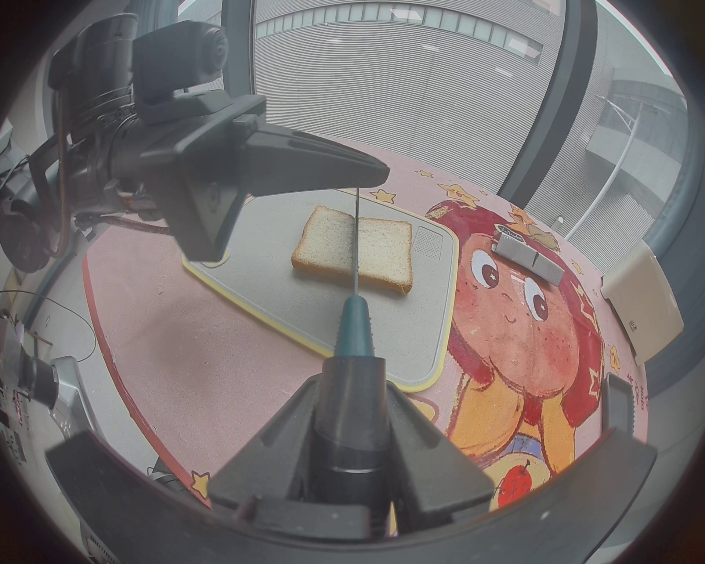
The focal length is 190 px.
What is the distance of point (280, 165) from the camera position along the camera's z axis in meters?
0.077

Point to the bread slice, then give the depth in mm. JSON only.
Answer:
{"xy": [382, 253], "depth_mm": 163}

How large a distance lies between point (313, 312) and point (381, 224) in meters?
0.110

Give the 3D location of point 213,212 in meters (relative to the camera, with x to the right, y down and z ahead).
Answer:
(-0.055, -0.027, 0.063)

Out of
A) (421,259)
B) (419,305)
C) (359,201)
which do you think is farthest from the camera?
(359,201)

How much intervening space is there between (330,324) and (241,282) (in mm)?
84

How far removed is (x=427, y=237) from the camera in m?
0.206

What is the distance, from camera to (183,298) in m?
0.131

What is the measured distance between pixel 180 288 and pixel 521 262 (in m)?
0.383

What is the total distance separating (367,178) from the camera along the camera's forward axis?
0.299ft

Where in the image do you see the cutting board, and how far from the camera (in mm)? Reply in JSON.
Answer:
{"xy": [294, 308], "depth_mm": 138}

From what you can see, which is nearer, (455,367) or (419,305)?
(455,367)

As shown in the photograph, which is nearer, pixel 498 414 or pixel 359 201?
pixel 498 414

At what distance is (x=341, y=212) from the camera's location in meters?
0.192

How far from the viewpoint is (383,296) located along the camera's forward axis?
0.501 feet

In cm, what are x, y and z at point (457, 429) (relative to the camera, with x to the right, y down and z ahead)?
(7.1, 10.1, 9.9)

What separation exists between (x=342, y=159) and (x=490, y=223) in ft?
0.957

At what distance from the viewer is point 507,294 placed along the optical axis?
175mm

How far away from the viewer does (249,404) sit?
0.097 m

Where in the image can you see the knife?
(355,334)
